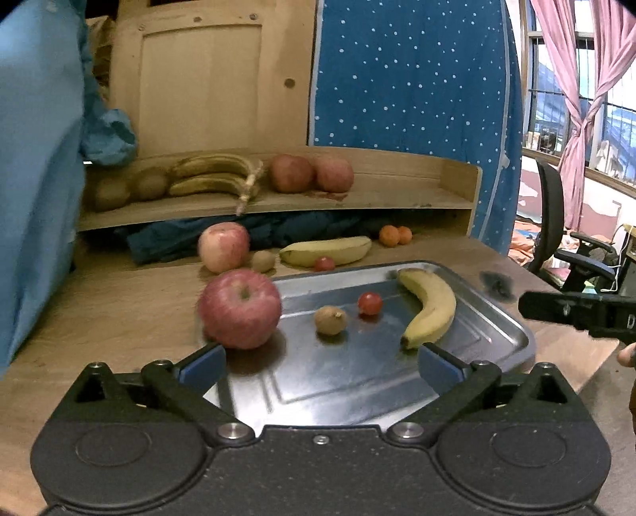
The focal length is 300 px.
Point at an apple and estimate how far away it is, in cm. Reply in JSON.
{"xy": [239, 309], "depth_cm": 21.3}
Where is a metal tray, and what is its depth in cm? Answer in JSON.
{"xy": [356, 377], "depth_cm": 21.7}
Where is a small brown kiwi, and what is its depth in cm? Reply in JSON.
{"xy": [111, 190], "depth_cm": 34.0}
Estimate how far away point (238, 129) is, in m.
0.433
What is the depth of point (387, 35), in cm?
39.5
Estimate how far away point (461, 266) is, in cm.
39.7
